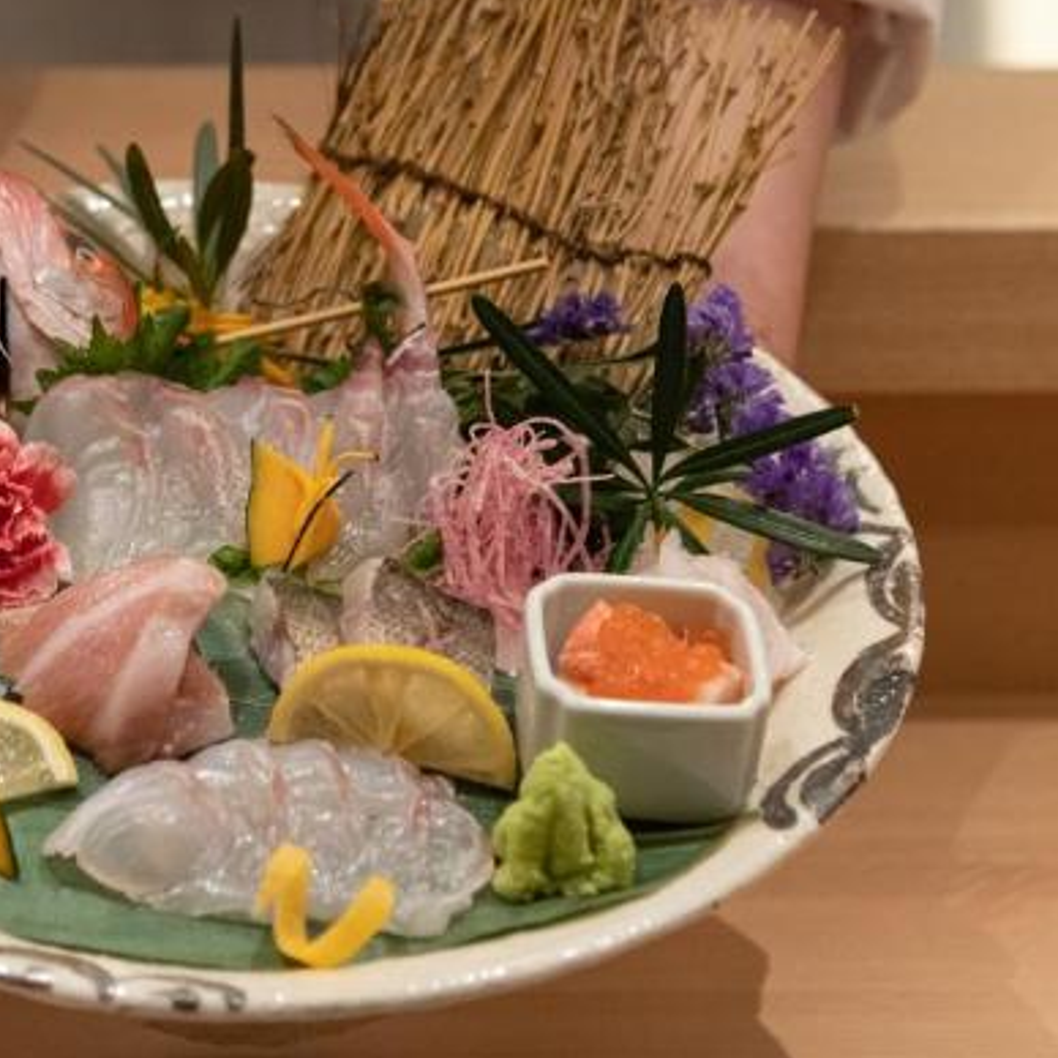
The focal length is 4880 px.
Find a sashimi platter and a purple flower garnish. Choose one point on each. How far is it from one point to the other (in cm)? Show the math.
Sashimi platter: at (244, 582), depth ≈ 120.5 cm
Purple flower garnish: at (753, 410), depth ≈ 122.0 cm
Offset in the image plane ≈ 13.4 cm
Depth offset = 122.0 - 120.5 = 1.5 cm
Distance = √(offset in the image plane² + depth offset²) = √(13.4² + 1.5²) = 13.5 cm
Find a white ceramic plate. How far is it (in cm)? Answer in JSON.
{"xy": [767, 835], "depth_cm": 111.8}
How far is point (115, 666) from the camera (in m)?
1.146
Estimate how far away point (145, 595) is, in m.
1.147
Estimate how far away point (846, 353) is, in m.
1.432
